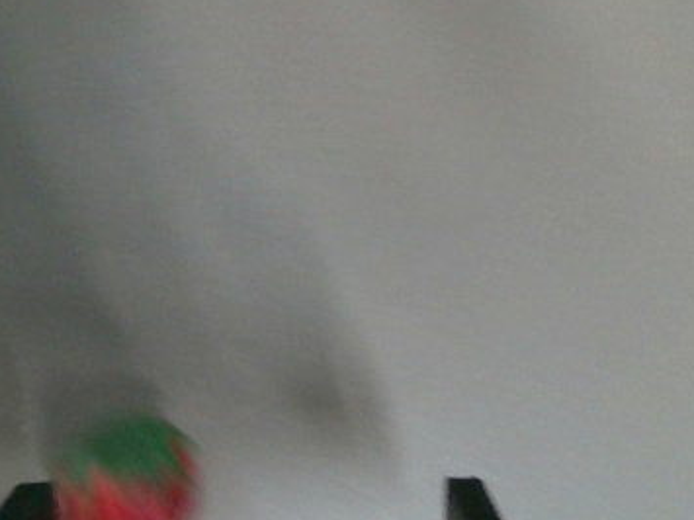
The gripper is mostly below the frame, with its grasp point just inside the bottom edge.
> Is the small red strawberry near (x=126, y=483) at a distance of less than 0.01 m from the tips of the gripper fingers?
Nope.
